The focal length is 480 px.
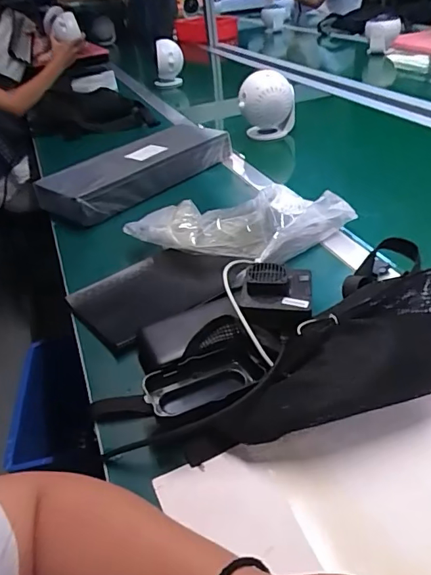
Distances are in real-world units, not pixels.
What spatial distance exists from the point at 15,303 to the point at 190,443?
4.794 ft

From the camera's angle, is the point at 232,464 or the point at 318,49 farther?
the point at 318,49

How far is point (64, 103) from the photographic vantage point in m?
1.299

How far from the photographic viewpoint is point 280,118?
106.5 centimetres

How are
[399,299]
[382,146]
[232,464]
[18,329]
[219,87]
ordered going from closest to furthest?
[232,464], [399,299], [382,146], [18,329], [219,87]

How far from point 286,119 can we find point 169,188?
35.9 centimetres

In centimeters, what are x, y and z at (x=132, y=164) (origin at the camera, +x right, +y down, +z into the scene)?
(-14.8, -21.9, 86.0)

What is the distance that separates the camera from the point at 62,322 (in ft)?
5.468

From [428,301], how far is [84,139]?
1.031 m

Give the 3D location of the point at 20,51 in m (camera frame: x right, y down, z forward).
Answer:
(-0.709, -0.859, 1.767)

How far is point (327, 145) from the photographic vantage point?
1.273 meters

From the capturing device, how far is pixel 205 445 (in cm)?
40.5

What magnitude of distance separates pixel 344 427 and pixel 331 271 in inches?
12.27

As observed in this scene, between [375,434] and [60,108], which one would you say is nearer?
[375,434]

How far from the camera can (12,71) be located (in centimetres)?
167.5

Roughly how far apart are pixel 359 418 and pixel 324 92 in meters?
1.176

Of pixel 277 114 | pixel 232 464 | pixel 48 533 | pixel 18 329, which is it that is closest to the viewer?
pixel 48 533

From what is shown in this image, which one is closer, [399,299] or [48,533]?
[48,533]

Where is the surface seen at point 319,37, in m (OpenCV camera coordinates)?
(0.480, -1.153, 2.217)

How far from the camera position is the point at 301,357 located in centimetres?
42.0

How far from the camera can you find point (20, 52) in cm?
176.5

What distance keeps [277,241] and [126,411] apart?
0.974 feet

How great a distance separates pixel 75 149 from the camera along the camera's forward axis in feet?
4.003
